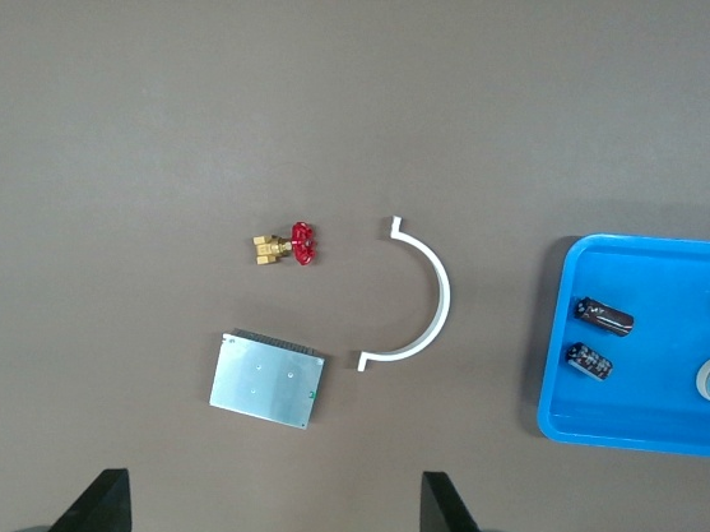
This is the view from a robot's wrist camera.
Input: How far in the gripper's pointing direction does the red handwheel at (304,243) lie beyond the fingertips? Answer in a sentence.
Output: In the pointing direction, the distance still to close between the jaws and the red handwheel at (304,243) is 43.2 centimetres.
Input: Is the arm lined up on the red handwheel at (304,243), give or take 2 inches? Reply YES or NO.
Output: NO
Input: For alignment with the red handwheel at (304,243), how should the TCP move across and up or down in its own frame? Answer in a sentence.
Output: The sideways and vertical offset from the gripper's axis to the red handwheel at (304,243) is 0.7 centimetres right and 10.6 centimetres up.
